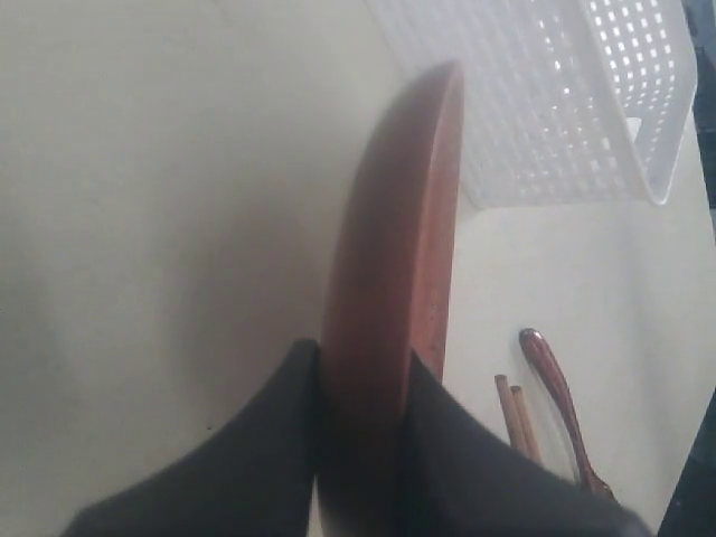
### From the camera's point of view, which is nearer: the point at (351, 71) or the point at (97, 79)? Answer in a sentence.
Checking the point at (351, 71) against the point at (97, 79), the one with less depth is the point at (97, 79).

### How far apart are the point at (351, 71) and the point at (592, 295) in real space, point to point? Answer in a sentence.
Measured in 3D, the distance from the point at (351, 71) to the point at (592, 295) is 0.268 metres.

### Going by depth from the camera, is the point at (411, 363) the nearer one relative to the point at (592, 295)? True or false?
true

### Is it the point at (555, 427) or the point at (299, 170) that's closer to the camera? Answer in a sentence.
In the depth comparison of the point at (555, 427) and the point at (299, 170), the closer one is the point at (299, 170).

